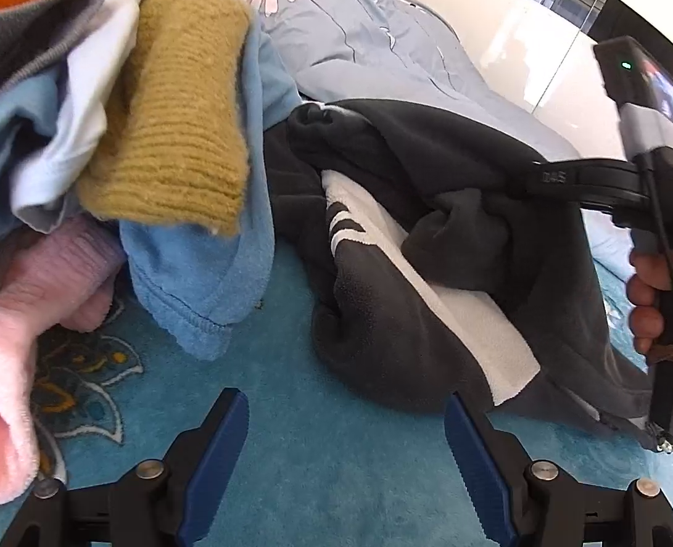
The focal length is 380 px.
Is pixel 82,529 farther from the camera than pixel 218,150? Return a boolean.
False
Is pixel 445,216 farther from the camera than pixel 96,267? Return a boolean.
True
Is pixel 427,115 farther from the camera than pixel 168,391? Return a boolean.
True
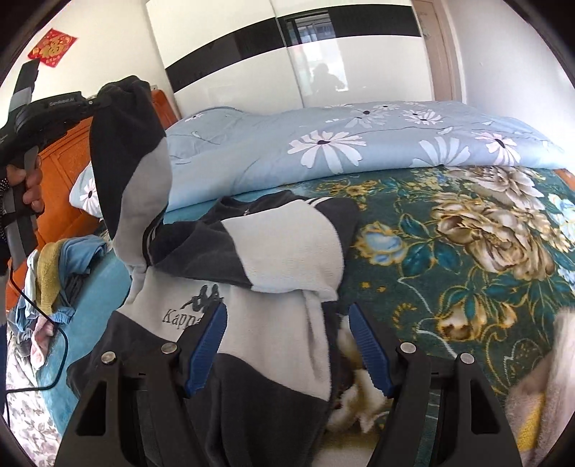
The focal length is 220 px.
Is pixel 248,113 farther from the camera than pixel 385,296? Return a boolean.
True
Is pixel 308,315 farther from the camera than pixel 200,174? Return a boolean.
False
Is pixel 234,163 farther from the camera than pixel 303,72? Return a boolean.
False
